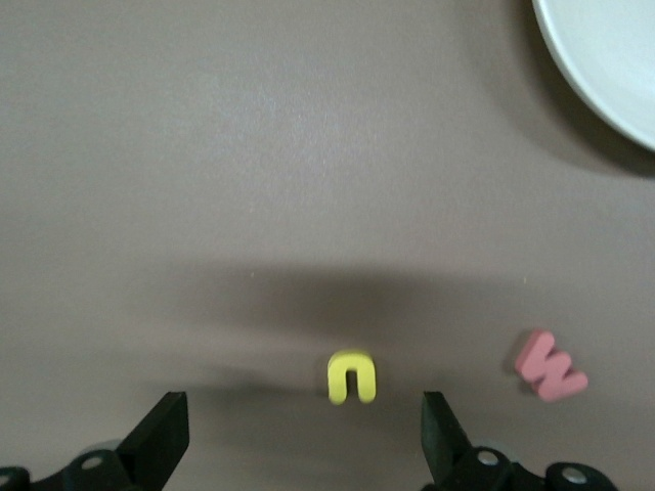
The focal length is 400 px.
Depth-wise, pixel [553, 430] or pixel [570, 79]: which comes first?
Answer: pixel [570, 79]
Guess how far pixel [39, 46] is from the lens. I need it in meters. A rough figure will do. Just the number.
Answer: 0.18
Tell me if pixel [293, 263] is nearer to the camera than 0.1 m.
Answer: No
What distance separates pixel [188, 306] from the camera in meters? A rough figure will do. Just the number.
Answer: 0.20
